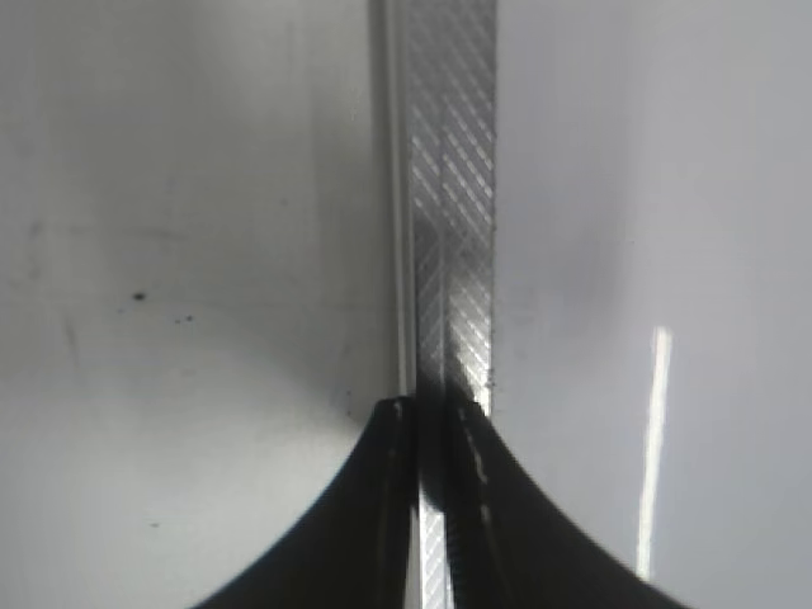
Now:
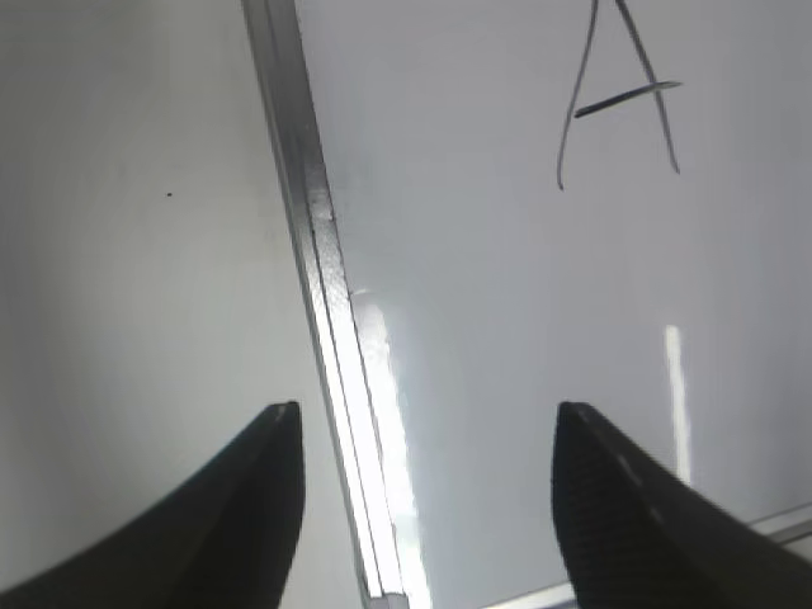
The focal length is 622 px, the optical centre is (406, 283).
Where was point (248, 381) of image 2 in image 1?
out of view
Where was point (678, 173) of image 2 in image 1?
out of view
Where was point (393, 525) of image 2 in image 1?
out of view
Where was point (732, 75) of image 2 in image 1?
out of view
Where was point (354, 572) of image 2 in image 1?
out of view
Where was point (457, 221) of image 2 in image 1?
[729, 371]
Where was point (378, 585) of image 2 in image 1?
out of view
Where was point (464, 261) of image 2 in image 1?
[722, 445]
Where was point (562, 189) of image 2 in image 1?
out of view
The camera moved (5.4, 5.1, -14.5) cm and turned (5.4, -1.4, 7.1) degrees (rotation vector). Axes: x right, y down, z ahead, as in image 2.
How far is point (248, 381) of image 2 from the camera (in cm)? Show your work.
Same point in image 1: out of view, so can't triangulate
Depth ≈ 27.3 cm
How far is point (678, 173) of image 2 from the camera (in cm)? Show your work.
Same point in image 1: out of view, so can't triangulate
Depth ≈ 30.2 cm
